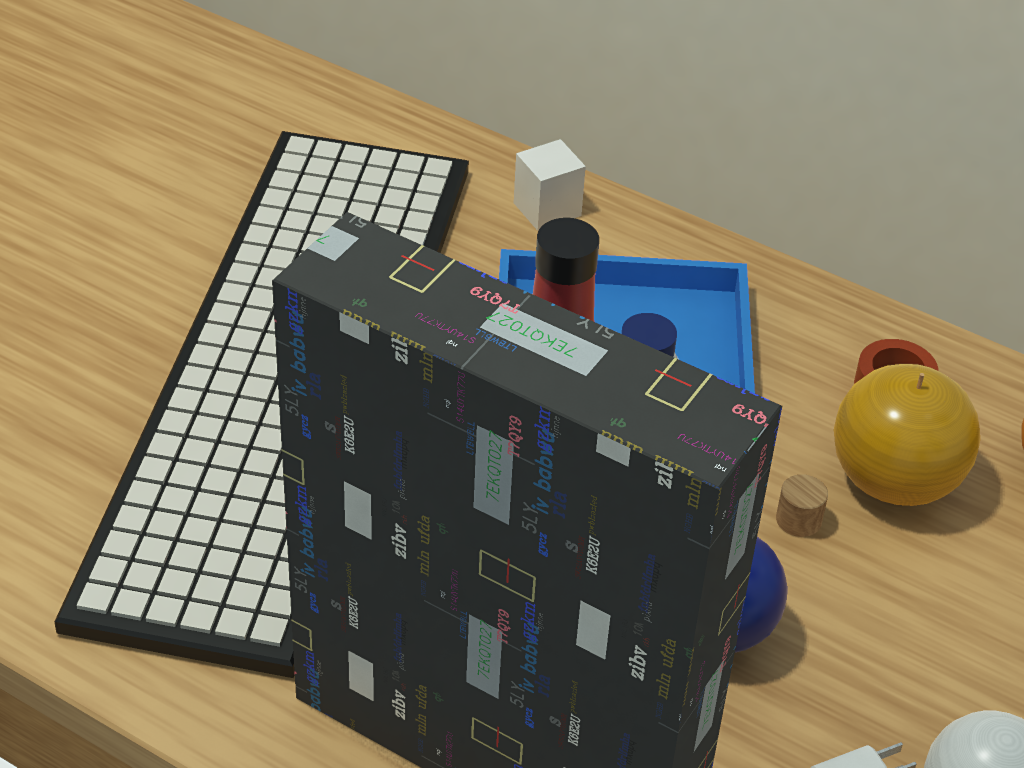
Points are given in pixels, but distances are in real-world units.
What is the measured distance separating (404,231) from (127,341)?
0.190 metres

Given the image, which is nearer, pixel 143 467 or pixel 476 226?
pixel 143 467

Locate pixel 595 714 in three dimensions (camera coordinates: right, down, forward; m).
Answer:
(0.038, 0.148, 0.901)

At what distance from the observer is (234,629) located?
3.451 feet

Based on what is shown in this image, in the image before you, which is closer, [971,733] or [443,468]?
[443,468]

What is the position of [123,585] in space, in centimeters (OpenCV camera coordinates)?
(-20.8, 10.8, 107.1)

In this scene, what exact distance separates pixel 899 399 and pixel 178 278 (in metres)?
0.460

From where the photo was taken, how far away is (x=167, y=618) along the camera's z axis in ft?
3.462

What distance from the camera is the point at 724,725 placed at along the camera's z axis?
41.02 inches

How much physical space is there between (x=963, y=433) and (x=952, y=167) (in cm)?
43.8

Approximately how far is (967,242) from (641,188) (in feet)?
0.952

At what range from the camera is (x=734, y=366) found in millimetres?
1229

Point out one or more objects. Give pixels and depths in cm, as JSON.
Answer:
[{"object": "cylinder", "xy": [801, 505], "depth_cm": 112.0}, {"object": "box", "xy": [506, 516], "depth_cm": 84.7}]

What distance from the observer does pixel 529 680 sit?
0.913 metres

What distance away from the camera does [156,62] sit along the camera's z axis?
4.696 feet

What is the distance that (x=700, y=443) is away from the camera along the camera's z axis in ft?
2.557

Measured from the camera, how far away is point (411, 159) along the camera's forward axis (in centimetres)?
133.8
